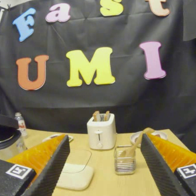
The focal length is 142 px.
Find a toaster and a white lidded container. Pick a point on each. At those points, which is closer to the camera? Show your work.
Toaster: at (101, 132), depth ≈ 63.1 cm
White lidded container: at (74, 175), depth ≈ 38.9 cm
Compare the depths: 38.9 < 63.1
Closer to the camera: white lidded container
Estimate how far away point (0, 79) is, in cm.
103.0
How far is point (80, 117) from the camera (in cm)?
101.2
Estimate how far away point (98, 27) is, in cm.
105.8
